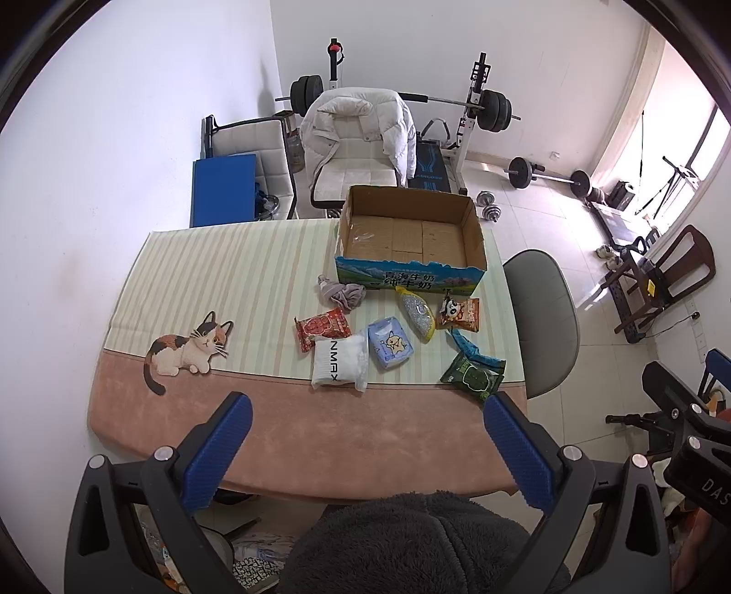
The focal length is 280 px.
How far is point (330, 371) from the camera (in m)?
0.54
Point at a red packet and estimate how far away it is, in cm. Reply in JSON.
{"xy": [331, 324], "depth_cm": 60.1}
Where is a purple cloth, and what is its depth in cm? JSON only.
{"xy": [348, 295], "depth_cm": 63.8}
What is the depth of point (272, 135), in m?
1.01
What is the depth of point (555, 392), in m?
1.19
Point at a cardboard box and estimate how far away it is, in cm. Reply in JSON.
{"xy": [417, 240], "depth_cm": 73.1}
